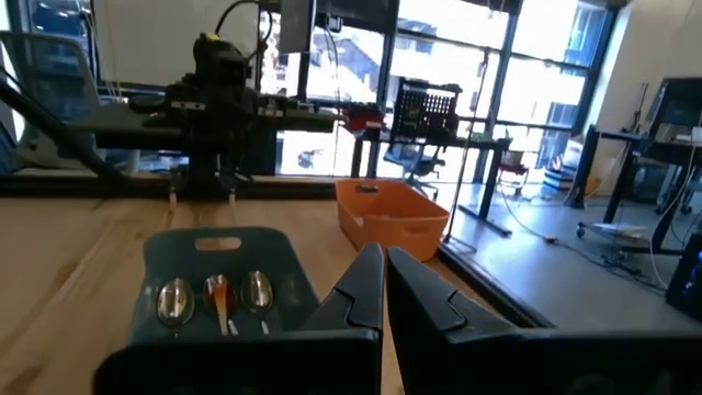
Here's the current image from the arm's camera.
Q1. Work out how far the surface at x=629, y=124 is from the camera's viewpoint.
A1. approximately 15.8 feet

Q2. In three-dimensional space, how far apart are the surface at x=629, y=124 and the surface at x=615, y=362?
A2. approximately 20.1 feet

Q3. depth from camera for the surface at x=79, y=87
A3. approximately 6.2 feet

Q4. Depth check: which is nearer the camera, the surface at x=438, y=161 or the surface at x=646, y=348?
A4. the surface at x=646, y=348

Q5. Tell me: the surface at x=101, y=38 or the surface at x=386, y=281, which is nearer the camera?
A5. the surface at x=386, y=281

